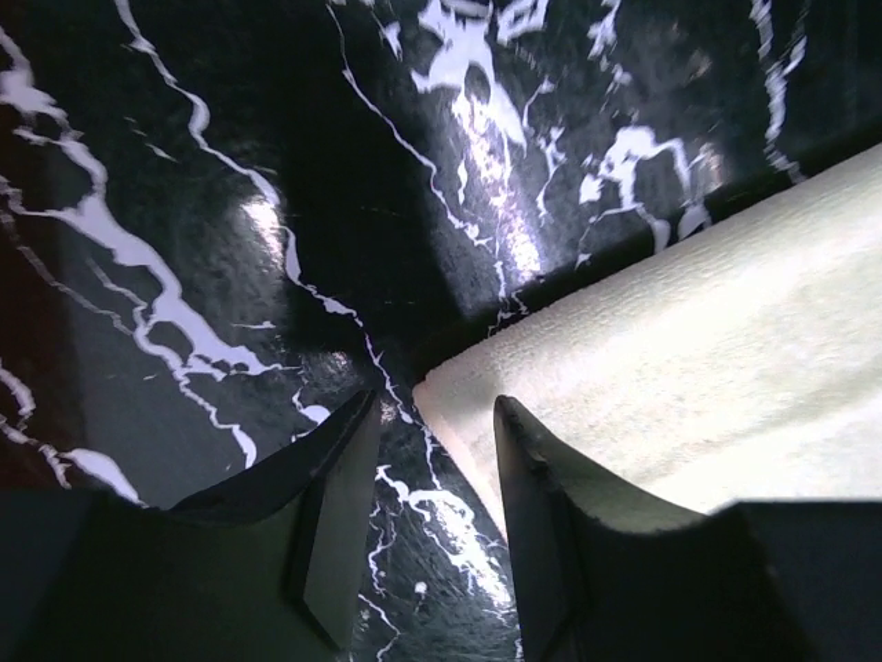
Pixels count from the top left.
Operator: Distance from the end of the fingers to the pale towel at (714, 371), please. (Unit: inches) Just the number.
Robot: 3.7
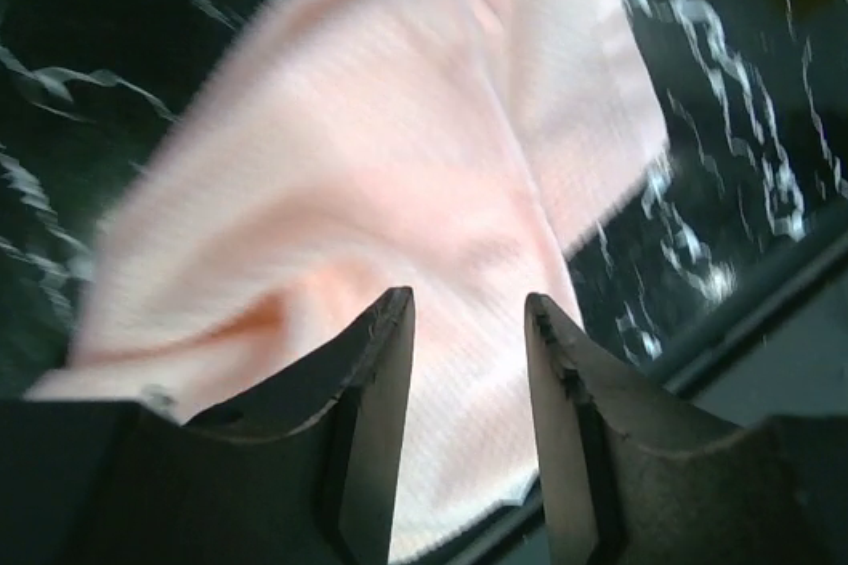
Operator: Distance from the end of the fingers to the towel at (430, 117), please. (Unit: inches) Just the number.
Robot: 4.8
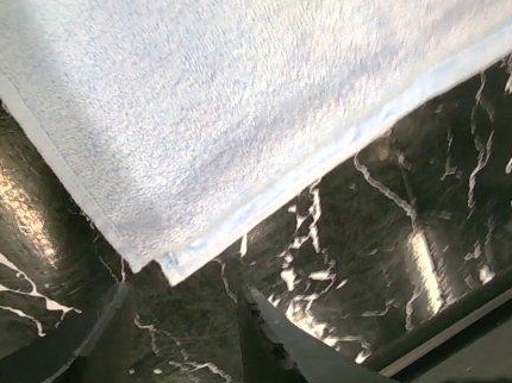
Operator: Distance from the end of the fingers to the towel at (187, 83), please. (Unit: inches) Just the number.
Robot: 4.0
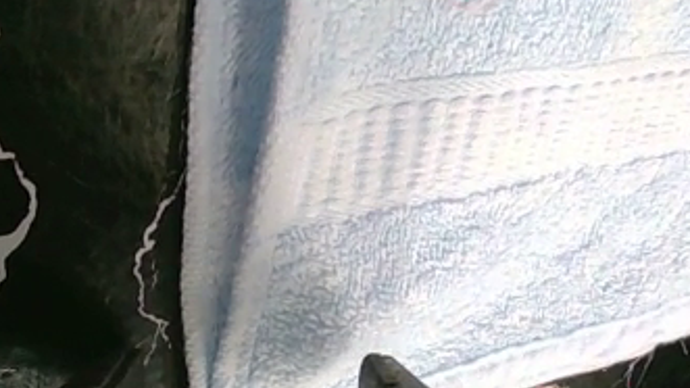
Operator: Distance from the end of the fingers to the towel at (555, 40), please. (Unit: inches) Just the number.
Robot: 3.4
